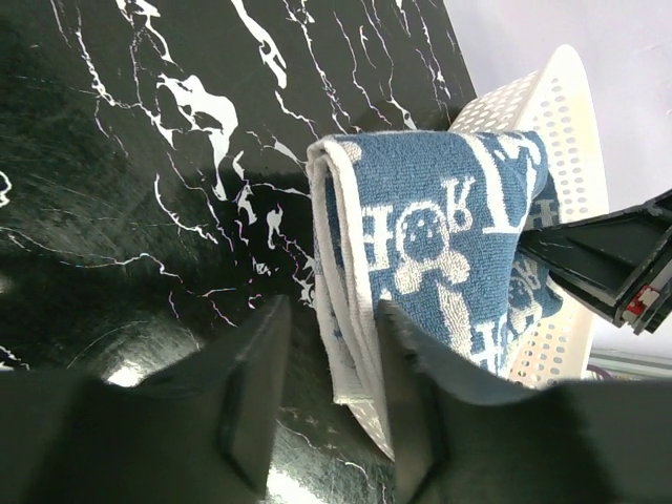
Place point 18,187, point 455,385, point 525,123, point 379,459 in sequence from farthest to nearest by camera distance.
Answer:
point 379,459, point 525,123, point 18,187, point 455,385

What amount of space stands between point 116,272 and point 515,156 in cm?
18.2

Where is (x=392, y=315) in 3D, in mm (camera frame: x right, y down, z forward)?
(16, 18, 122)

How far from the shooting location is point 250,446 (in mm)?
86

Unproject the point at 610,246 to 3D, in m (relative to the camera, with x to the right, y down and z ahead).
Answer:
(0.175, -0.006, 0.260)

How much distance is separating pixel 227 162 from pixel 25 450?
0.586ft

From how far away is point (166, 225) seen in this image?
0.574ft

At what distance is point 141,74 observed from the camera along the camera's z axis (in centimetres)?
16.6

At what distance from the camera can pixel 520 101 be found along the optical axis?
0.281 m

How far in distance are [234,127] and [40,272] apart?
0.104 metres

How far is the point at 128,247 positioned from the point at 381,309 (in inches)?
4.16

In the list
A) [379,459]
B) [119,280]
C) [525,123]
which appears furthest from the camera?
[379,459]

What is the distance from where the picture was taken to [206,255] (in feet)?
0.621

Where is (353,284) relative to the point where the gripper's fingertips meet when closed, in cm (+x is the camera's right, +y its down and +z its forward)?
(0.7, -1.0, -1.3)

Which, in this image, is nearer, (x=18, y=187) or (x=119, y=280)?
(x=18, y=187)

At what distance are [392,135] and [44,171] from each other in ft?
0.412

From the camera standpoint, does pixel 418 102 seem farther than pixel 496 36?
No

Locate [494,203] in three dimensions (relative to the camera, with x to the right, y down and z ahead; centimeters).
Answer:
(6.6, -2.2, 17.2)

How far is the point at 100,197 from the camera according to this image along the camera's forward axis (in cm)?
15.6

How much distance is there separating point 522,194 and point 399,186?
0.241 feet

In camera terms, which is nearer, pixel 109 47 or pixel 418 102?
pixel 109 47

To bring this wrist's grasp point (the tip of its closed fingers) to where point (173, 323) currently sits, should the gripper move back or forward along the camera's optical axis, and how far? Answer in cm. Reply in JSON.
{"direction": "forward", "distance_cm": 2.9}

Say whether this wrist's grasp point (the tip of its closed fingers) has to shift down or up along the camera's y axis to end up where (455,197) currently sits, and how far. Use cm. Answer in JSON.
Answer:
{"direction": "up", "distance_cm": 4.2}

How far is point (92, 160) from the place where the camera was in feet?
0.506

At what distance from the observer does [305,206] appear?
0.766 feet

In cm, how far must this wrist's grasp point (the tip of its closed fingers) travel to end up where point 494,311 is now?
6.7

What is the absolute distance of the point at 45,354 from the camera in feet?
0.473
